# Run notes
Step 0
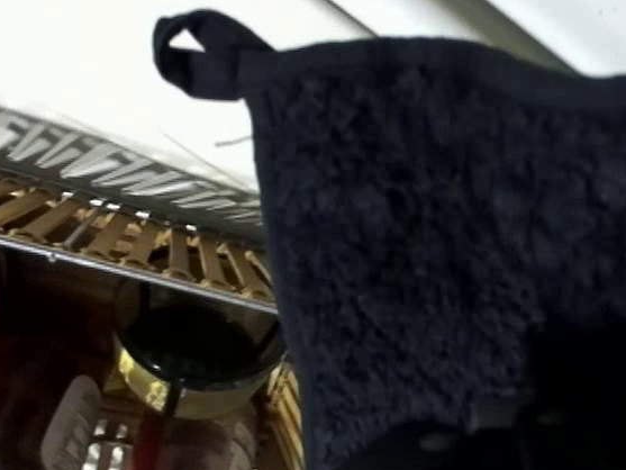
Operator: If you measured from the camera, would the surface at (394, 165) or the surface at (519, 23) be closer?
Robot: The surface at (394, 165)
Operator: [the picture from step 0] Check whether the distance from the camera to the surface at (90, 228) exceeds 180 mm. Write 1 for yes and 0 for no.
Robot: 1
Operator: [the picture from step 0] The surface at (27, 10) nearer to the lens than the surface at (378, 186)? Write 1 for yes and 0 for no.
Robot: 0
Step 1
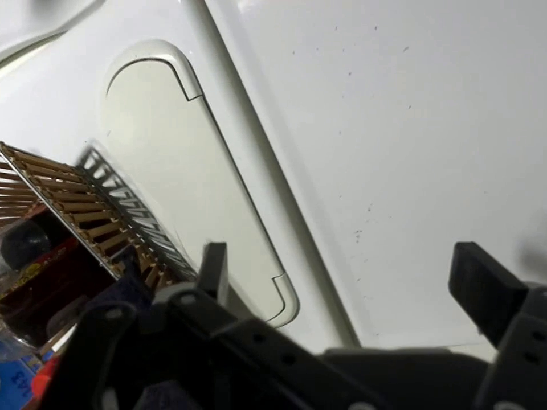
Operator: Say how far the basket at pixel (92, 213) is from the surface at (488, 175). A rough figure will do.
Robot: 392 mm
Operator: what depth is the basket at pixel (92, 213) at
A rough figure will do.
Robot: 456 mm
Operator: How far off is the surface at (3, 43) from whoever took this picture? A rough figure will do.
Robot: 461 mm
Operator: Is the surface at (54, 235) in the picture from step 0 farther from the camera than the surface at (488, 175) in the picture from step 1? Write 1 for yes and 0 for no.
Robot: 1
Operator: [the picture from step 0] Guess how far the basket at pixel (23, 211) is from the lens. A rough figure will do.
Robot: 416 mm
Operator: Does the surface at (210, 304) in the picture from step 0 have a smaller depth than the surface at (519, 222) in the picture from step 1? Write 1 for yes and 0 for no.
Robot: 0
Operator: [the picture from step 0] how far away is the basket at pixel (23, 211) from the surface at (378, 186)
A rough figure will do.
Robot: 307 mm
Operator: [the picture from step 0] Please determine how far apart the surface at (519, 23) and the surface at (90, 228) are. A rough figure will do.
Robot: 231 mm
